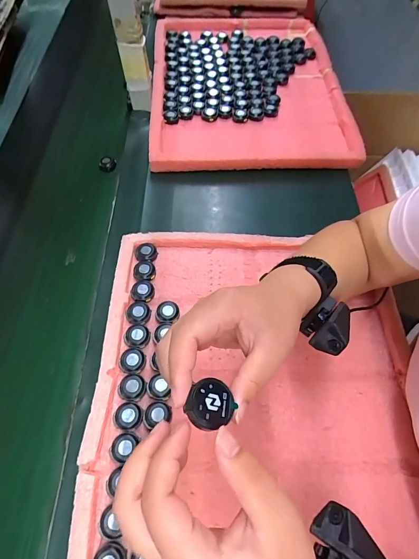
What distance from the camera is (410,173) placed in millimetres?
966

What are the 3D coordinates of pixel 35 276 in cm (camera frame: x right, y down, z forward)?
(-25.9, -0.5, 48.0)

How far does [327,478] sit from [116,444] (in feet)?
0.73

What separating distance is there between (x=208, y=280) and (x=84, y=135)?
1.272ft

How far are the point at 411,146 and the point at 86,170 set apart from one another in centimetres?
97.8

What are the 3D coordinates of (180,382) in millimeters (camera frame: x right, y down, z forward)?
(-18, 62, 193)

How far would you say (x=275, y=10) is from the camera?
85.4 cm

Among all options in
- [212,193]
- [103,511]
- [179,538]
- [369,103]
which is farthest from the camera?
[369,103]

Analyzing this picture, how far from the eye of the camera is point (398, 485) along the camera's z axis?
0.33 metres

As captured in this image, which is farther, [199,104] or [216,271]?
[199,104]

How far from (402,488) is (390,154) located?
3.261 feet

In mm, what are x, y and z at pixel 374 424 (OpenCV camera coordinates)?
(187, 163, 364)

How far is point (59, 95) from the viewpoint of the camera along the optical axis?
63.6cm

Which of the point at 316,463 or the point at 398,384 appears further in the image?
the point at 398,384

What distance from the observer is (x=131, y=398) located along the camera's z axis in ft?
1.17

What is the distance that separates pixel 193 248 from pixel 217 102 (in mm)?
348

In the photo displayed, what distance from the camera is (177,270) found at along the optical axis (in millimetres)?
458

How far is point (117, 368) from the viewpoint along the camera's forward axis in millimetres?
378

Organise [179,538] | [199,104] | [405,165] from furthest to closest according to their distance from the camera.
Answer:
[405,165] → [199,104] → [179,538]

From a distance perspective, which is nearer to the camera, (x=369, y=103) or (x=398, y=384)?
(x=398, y=384)

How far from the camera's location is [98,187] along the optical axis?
0.58 m

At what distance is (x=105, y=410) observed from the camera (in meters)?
0.35

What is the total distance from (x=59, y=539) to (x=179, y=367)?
0.27 m
